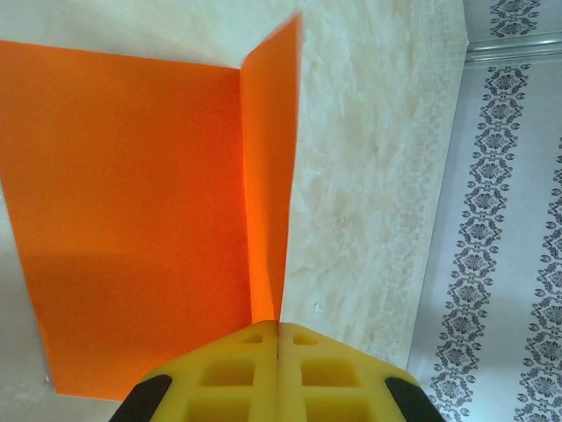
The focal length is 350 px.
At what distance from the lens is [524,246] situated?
60.6 cm

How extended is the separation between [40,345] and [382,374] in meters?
0.10

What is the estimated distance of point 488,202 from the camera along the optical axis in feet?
2.13

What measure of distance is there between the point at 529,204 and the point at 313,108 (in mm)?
592

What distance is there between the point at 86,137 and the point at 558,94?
0.80 meters

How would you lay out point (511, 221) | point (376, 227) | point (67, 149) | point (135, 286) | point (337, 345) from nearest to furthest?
1. point (337, 345)
2. point (67, 149)
3. point (135, 286)
4. point (376, 227)
5. point (511, 221)

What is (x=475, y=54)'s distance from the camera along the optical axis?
69.4 centimetres

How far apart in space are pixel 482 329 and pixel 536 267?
14.2 cm

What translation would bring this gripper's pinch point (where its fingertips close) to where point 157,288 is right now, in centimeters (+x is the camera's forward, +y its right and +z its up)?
(3.5, -4.5, 0.6)

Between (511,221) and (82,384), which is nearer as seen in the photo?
(82,384)

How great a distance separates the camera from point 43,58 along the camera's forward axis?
91 millimetres

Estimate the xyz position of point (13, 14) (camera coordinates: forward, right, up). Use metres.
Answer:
(0.085, -0.065, 0.050)

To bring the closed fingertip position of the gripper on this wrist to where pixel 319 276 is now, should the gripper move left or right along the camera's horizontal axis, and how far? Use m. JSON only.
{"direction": "right", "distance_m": 0.032}

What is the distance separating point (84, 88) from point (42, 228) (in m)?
0.04

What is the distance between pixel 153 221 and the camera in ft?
0.41

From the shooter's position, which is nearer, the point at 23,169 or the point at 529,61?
the point at 23,169

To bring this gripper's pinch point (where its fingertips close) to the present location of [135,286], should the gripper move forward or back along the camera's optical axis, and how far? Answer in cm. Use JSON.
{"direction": "forward", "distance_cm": 2.8}

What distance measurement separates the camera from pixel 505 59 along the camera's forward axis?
2.222 ft

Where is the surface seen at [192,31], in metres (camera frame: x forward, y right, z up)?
(0.130, -0.031, 0.069)

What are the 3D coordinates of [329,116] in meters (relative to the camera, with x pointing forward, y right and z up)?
(0.231, 0.037, 0.065)

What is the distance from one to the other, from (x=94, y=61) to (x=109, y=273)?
0.217ft

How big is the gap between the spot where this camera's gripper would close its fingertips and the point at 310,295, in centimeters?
15.7

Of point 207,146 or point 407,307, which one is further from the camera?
point 407,307

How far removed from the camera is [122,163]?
0.11 meters

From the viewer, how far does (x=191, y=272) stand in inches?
5.49

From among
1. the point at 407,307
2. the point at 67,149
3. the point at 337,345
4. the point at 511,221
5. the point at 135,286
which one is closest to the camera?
the point at 337,345

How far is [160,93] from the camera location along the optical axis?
0.394ft
